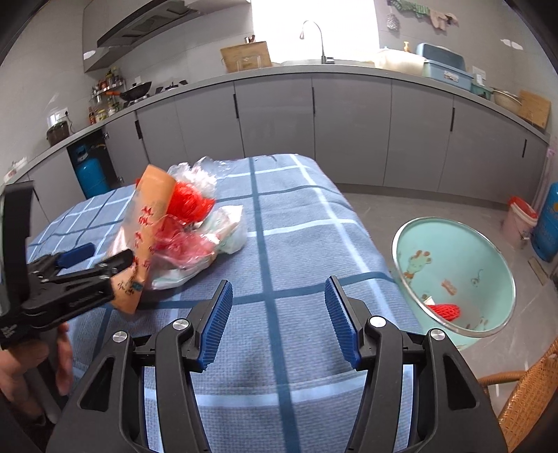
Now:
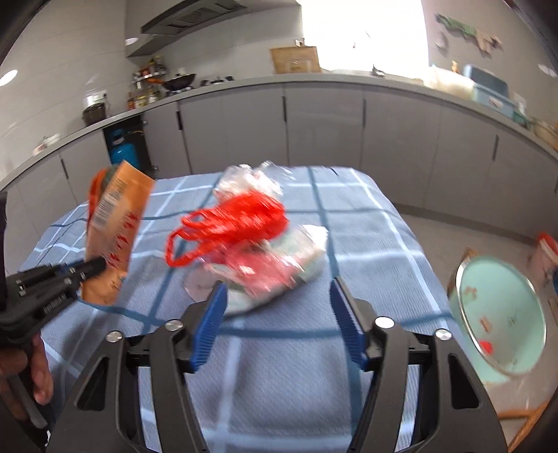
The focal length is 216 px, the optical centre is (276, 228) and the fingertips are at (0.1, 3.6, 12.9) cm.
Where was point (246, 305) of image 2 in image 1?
[180, 279]
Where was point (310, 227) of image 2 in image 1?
[230, 206]
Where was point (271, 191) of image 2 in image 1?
[205, 182]
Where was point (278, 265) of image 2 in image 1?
[202, 243]
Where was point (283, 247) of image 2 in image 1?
[206, 227]
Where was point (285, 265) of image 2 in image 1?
[208, 242]
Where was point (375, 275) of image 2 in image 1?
[300, 243]
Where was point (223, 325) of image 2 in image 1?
[165, 300]
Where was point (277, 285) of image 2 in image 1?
[202, 260]
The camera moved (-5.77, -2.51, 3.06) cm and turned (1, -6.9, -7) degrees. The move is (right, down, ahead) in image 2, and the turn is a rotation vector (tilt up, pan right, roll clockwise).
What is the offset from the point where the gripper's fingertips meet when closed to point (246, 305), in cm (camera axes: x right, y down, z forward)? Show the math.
Match in image 1: (180, 279)
Lens distortion: too large to triangulate
Estimated depth ~ 19.5 cm
Right of the camera ~ -2.8 cm
Down from the camera ~ 7.3 cm
From the fingertips = (right, down, depth) - fingertips = (-2.8, 7.3, 19.5) - (0.1, 3.6, 12.9) = (-2.9, 3.7, 6.6) cm
If I closed now, would that point be between the fingertips? no
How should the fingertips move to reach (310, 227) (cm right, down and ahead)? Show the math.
Match in image 1: (230, 206)
Lens distortion: small
Corrected for the turn = (230, 206) rotated by (-1, 6.9, 7) degrees = (259, 206)
Parallax in x = 259 - 310 = -51 px
Pixels from centre = 259 - 276 = -17 px
Depth = (focal length * move right - pixels from centre * move ahead) / parallax = (216 * (-5.77) - (-17) * 3.06) / (-51) = (-1246.32 - (-52.02)) / (-51) = -1194.3 / (-51) = 23.4 cm
Right of the camera = (x - centre x) * depth / focal length = (310 - 276) * 23.4 / 216 = 3.7 cm
Down from the camera = (y - centre y) * depth / focal length = (227 - 228) * 23.4 / 216 = -0.1 cm
From the fingertips = (right, down, depth) - fingertips = (3.7, -0.1, 23.4) - (0.1, 3.6, 12.9) = (3.6, -3.7, 10.5) cm
If I closed now, would that point be between the fingertips? no
